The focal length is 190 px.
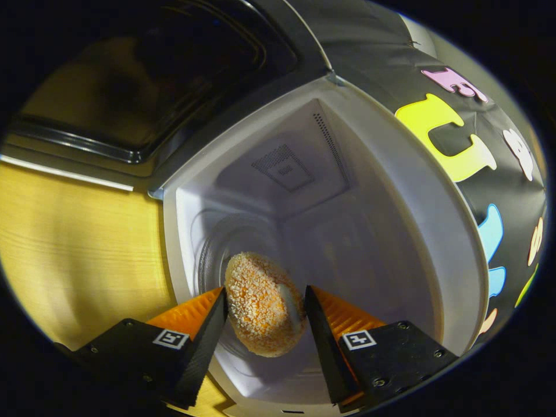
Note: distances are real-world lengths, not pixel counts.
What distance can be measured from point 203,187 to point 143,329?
0.168 m

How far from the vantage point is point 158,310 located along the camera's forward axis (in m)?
0.130

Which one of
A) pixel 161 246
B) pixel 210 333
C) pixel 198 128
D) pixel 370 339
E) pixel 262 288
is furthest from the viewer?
pixel 161 246

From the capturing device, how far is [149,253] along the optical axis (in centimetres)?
15.7

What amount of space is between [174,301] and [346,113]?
0.818ft

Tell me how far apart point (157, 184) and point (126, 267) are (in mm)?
109

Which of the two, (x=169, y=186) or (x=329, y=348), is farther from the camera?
(x=169, y=186)

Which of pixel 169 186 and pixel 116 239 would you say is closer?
pixel 116 239

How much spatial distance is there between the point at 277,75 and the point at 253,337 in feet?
0.696

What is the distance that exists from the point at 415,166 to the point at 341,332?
4.13 inches

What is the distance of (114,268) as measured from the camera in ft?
0.371

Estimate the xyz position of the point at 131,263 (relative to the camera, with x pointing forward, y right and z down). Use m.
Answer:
(0.133, -0.144, 0.060)

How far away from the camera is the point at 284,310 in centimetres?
10.5

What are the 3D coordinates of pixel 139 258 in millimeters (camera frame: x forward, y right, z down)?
(144, -140, 57)

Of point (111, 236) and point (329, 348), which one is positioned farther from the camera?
point (111, 236)

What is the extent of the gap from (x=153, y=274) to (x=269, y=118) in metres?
0.203

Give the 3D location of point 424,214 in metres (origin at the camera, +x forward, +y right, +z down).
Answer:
(0.071, 0.073, 0.003)

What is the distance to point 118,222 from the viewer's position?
0.137 m

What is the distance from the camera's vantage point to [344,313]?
0.089m

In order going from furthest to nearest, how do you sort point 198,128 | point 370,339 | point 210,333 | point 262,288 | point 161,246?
1. point 161,246
2. point 198,128
3. point 262,288
4. point 210,333
5. point 370,339

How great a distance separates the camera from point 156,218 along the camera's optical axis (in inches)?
7.31

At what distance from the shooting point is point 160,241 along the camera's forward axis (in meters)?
0.178

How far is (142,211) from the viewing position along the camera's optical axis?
171mm
